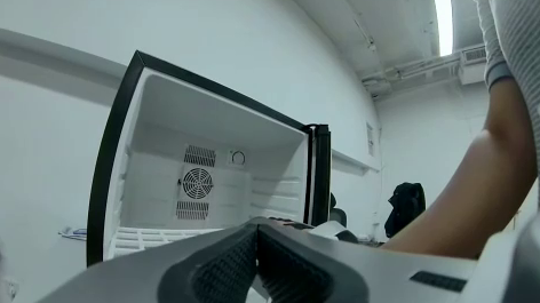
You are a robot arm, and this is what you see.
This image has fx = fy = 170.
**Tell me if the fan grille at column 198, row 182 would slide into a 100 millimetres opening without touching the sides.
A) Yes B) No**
A)

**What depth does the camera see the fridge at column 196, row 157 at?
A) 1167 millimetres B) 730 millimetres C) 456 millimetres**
C)

